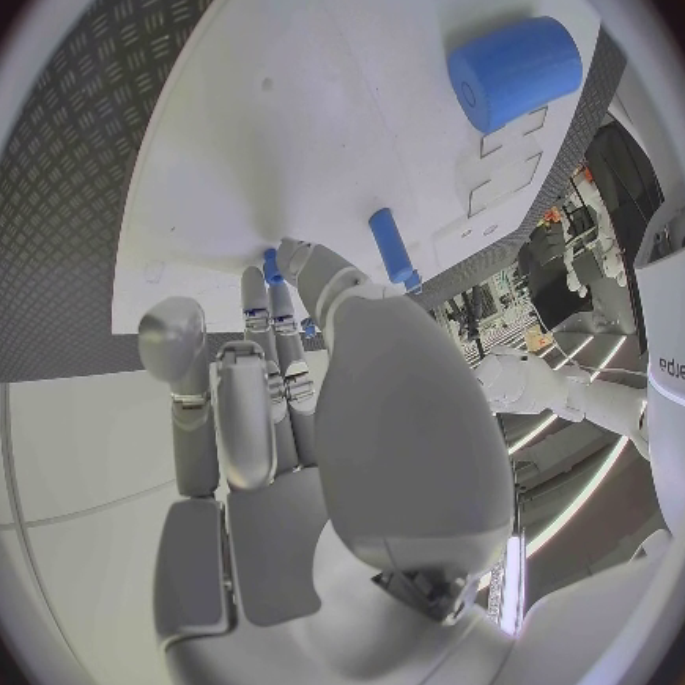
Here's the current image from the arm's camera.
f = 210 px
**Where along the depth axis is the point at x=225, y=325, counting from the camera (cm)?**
21.2 cm.

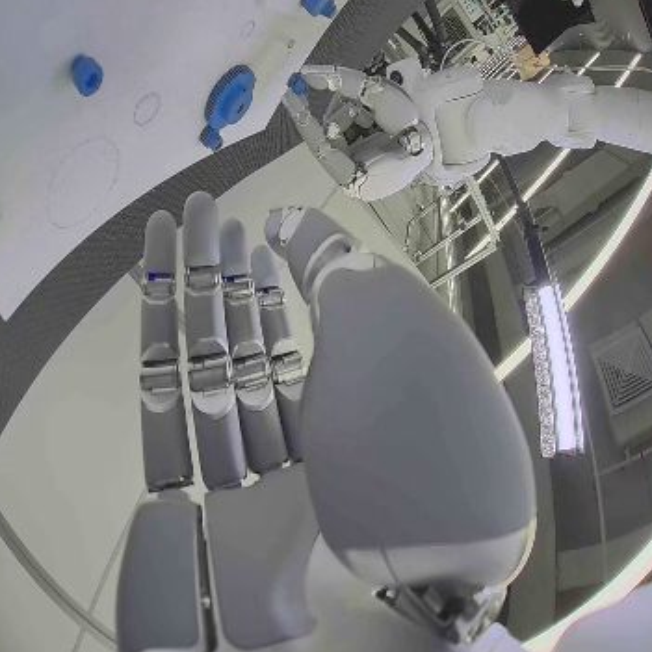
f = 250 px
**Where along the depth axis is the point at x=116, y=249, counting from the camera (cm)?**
21.9 cm.

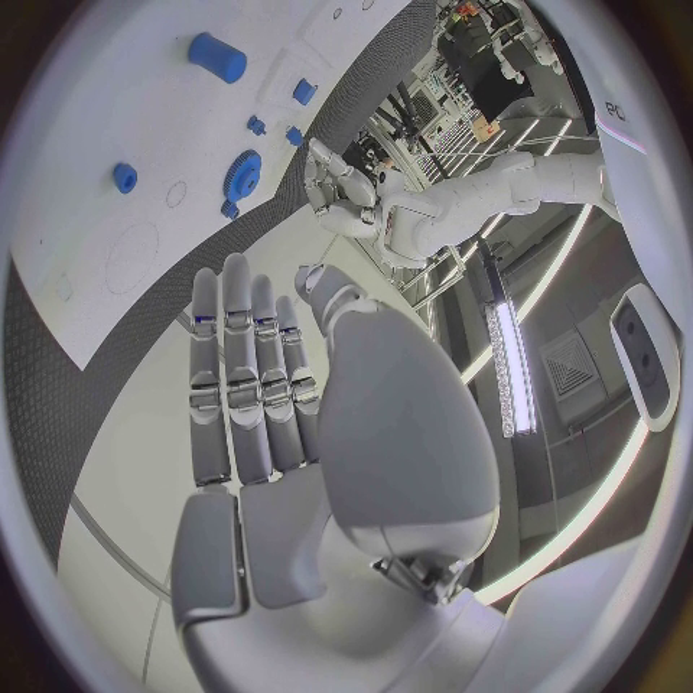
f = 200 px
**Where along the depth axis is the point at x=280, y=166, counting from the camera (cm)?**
27.6 cm.

